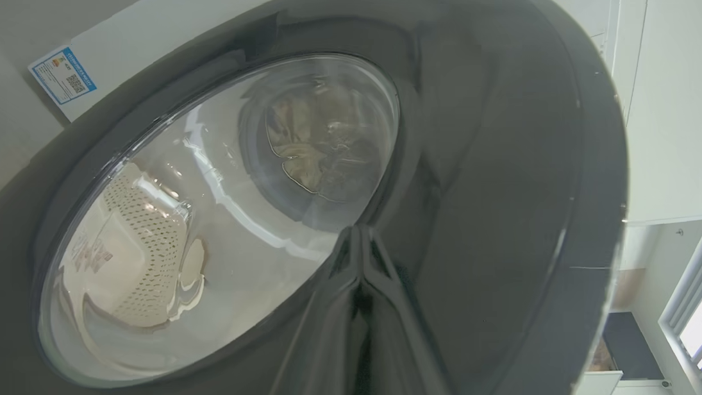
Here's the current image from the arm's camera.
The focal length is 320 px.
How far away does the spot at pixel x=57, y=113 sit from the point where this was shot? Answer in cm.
That's 54.9 cm.
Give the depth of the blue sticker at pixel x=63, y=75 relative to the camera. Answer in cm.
Close to 51.6 cm.
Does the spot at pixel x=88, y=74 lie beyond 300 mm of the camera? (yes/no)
Yes
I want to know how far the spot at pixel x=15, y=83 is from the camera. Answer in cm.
I'd estimate 50.1 cm.
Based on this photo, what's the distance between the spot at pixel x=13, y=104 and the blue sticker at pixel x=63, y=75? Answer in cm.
I'd say 9.0 cm.
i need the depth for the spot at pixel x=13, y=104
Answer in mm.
That's 495 mm.
